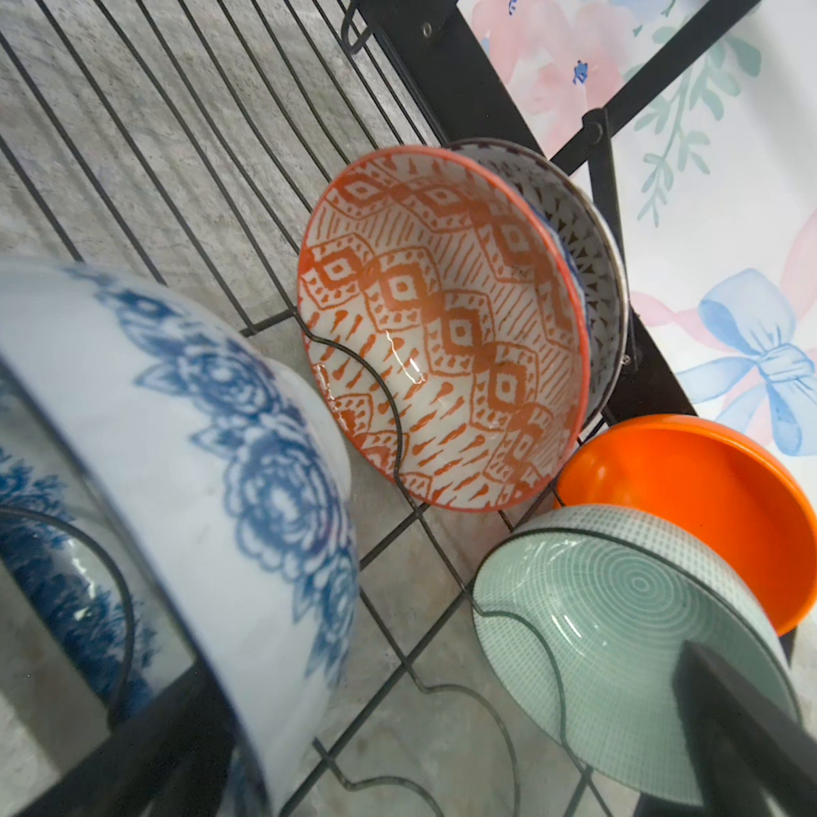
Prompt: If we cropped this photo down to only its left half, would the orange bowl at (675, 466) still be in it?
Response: no

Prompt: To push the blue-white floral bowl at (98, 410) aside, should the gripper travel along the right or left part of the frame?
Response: left

